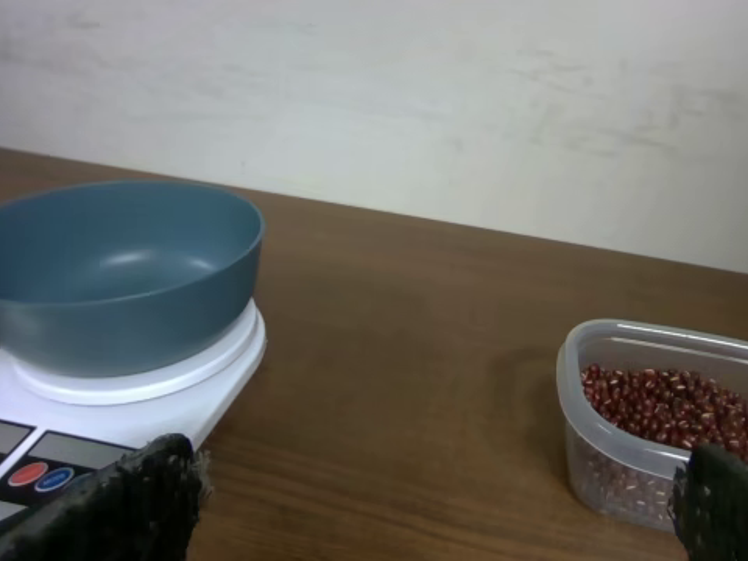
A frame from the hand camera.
Side offset from my fingertips to the bowl seen at (103, 270)?
left 0.250 meters

Is the white scale seen at (45, 426) leftward or rightward of the gripper?
left

Still short of the bowl seen at (103, 270) after the jaws advance 0.11 meters straight ahead?
yes

how far do the fingers have to go forward to get to the white scale seen at (45, 426)
0.141 meters

